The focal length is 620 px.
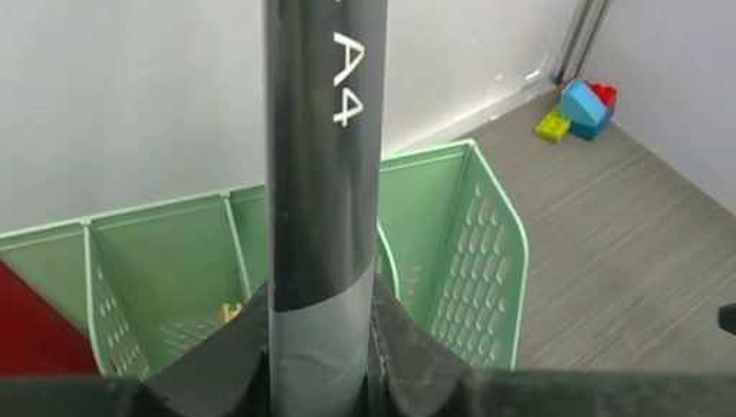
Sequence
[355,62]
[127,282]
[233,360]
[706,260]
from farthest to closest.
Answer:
[706,260] → [127,282] → [233,360] → [355,62]

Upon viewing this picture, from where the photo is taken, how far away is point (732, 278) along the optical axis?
2.275 ft

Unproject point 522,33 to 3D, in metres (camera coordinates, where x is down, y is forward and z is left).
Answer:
(-0.220, 0.790, -0.193)

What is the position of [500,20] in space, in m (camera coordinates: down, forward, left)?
(-0.222, 0.741, -0.156)

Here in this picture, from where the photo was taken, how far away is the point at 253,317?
10.7cm

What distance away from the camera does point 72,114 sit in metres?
0.473

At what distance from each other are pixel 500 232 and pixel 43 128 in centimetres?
35.0

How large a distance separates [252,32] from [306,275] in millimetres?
492

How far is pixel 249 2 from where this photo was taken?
506mm

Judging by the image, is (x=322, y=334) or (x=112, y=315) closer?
(x=322, y=334)

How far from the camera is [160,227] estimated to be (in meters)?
0.368

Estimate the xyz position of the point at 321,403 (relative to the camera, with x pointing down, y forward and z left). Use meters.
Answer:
(0.025, 0.079, 0.006)

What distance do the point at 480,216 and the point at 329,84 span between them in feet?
1.167

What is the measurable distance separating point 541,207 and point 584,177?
8.0cm

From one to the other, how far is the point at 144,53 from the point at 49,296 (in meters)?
0.202

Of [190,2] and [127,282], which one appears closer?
[127,282]

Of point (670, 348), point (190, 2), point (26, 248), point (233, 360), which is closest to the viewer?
point (233, 360)

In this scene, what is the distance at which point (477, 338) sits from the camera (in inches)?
18.05

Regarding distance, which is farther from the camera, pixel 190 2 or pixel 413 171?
pixel 190 2

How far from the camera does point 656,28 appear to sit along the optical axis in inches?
30.50

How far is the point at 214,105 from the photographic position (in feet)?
1.833

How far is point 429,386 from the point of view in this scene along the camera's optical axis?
3.13 inches

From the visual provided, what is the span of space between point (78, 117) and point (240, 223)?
0.198m
